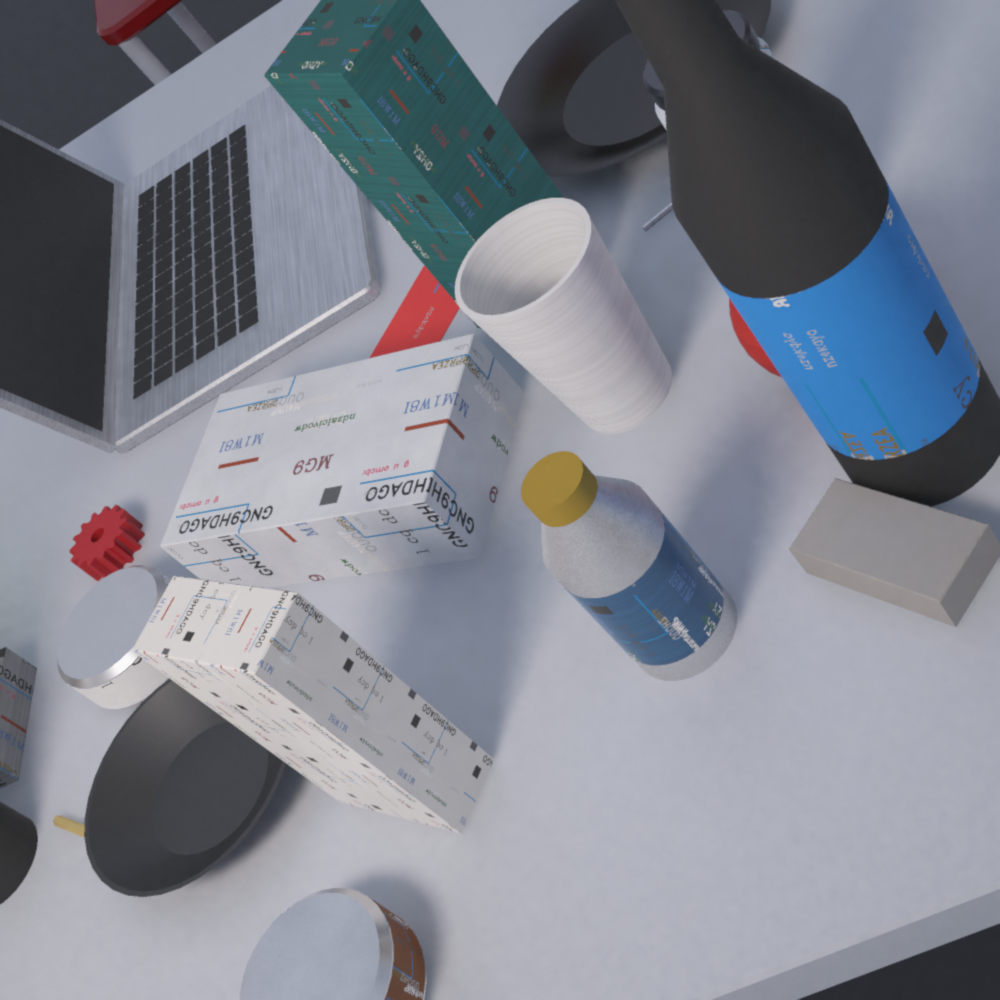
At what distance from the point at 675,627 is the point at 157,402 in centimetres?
52.4

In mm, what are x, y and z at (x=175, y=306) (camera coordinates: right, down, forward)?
(-240, -143, 1147)

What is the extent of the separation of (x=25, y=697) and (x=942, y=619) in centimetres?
58.7

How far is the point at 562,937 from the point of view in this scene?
66.9cm

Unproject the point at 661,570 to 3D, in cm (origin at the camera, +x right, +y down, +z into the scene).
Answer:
(6.9, 3.0, 66.7)

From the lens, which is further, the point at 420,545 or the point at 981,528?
the point at 420,545

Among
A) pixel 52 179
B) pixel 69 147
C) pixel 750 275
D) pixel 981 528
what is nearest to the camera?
pixel 750 275

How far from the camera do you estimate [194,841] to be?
0.821 m

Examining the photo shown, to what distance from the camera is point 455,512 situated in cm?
81.9

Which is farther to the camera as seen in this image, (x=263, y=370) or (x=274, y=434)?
(x=263, y=370)

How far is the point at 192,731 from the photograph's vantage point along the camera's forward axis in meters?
0.871

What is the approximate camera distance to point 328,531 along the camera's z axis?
84.5 centimetres

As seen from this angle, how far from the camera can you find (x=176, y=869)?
807 mm

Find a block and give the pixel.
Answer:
(897, 550)

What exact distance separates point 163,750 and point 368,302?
33.1cm

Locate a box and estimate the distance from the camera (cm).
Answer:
(314, 699), 65.5 cm

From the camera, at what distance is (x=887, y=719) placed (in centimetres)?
64.5

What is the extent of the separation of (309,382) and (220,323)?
0.208 metres

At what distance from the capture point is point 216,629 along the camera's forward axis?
25.94 inches
